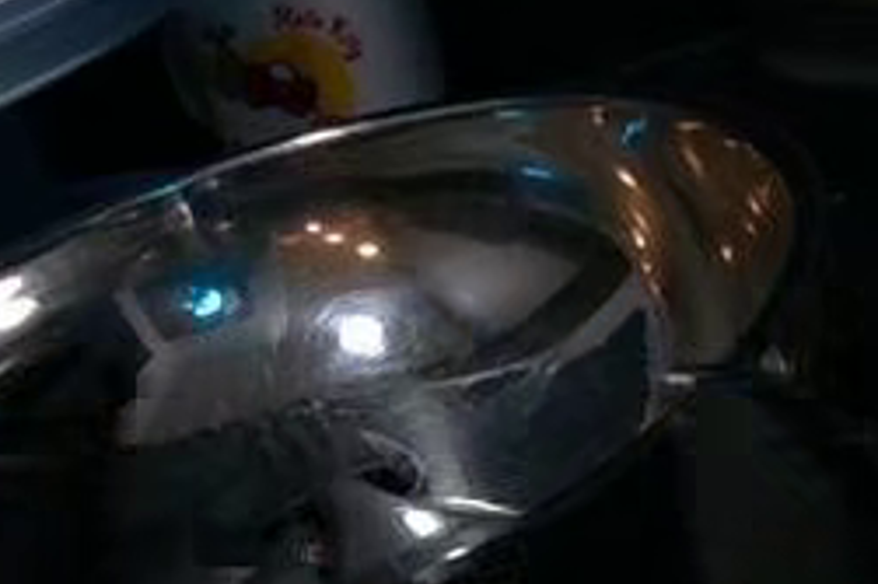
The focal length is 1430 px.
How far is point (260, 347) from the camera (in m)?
0.254
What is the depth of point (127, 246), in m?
0.276
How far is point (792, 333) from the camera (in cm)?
15.2
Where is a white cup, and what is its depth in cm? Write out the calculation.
Position in the image: (316, 36)
Endpoints: (174, 68), (425, 7)
Apparent size = sqrt((425 - 174)^2 + (68 - 7)^2) = 258 px
True size: about 9.0 cm
Distance = focal length * true size / apparent size = 1430 * 9.0 / 258 = 49.9 cm
